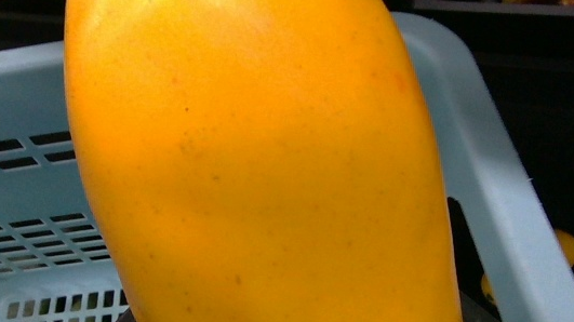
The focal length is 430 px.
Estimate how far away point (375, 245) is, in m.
0.058
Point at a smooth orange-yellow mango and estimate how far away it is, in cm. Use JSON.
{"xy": [258, 160], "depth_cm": 5.5}
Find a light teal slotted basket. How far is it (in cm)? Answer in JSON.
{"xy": [21, 285], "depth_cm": 35.9}
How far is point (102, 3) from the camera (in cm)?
5.9
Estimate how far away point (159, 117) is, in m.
0.056
